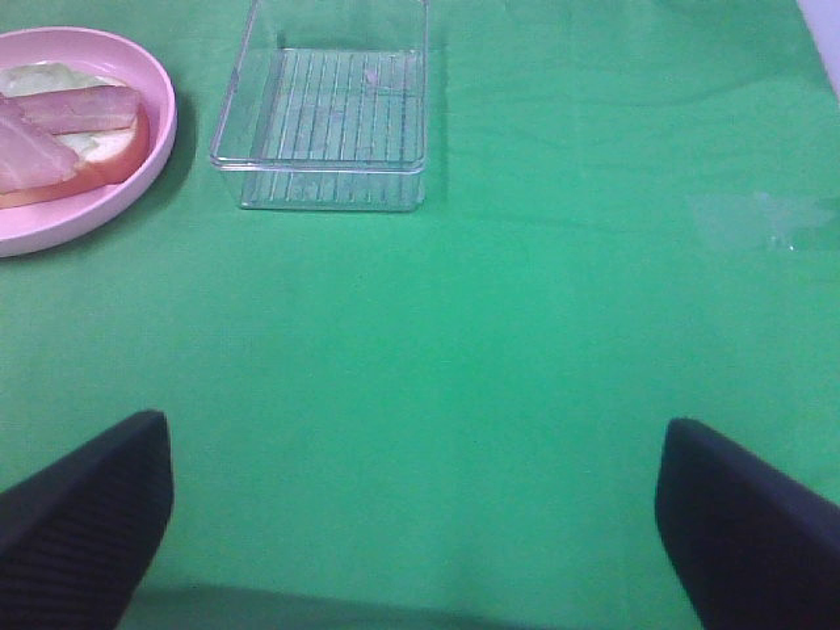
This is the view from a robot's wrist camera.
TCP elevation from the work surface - 21 centimetres
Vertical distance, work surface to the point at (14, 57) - 2 centimetres
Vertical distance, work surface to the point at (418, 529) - 0 centimetres
